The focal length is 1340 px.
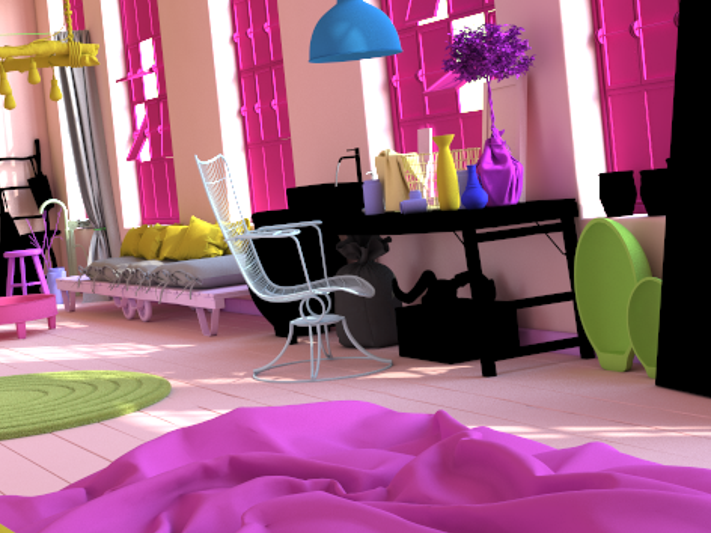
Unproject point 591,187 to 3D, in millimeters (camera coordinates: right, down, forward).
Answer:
(1194, -407, 6981)

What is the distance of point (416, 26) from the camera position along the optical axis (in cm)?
841

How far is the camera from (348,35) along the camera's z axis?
7.20m

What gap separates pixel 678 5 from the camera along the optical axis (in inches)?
254

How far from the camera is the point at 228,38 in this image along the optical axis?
1072 cm

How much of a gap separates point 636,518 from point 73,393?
15.9 feet

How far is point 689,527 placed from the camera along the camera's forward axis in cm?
248

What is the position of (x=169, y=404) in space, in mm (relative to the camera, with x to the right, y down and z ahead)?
(-925, 686, 6620)

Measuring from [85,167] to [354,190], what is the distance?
5882 millimetres

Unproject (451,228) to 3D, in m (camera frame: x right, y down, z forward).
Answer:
(0.47, -0.19, 6.73)

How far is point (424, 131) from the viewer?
27.8 ft

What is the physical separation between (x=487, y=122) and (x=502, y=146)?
1.81ft

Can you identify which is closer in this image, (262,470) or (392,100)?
(262,470)

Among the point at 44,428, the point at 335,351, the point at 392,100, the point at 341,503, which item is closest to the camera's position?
the point at 341,503

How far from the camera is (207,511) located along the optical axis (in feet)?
9.20

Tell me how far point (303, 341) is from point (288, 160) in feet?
6.67

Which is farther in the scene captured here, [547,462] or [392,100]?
[392,100]

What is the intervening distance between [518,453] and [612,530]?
36 cm

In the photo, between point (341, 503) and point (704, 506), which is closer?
point (704, 506)

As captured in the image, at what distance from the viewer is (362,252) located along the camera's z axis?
26.3 ft

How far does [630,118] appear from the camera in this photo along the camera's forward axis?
22.5 ft

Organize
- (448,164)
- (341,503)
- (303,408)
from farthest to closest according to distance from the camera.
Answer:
1. (448,164)
2. (303,408)
3. (341,503)

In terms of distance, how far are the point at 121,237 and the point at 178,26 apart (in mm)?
2722
